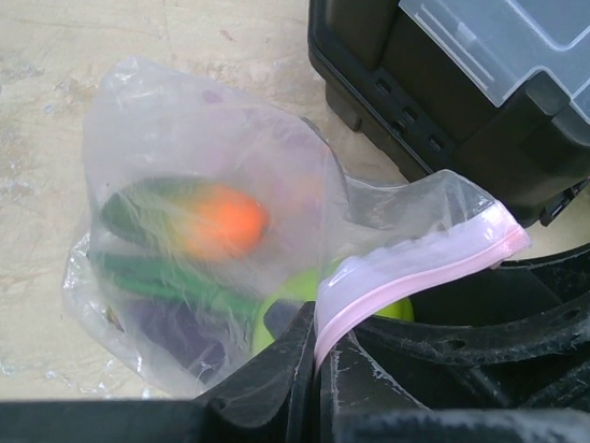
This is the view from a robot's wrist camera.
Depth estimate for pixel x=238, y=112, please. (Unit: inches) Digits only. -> 16.1
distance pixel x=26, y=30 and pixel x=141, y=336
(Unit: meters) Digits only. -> 0.288
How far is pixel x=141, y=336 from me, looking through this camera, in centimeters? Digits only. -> 35.3
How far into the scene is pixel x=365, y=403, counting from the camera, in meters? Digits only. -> 0.073
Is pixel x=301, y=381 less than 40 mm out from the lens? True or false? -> False.
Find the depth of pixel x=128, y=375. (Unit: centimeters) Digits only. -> 38.3
